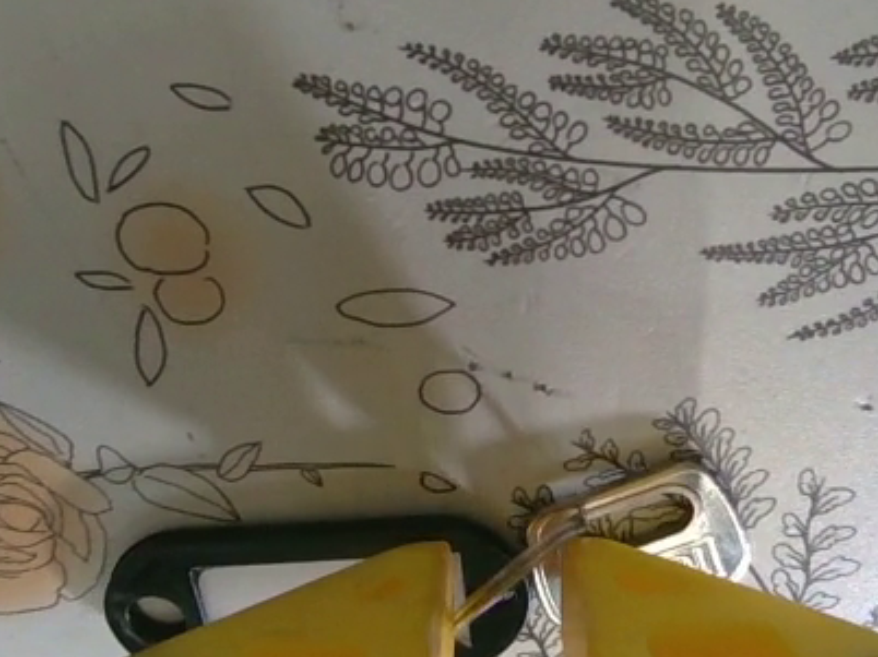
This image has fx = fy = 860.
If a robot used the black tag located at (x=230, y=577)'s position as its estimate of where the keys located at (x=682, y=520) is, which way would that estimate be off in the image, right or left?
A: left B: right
A
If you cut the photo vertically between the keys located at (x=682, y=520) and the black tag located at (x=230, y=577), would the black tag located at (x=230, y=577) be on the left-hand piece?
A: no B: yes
B
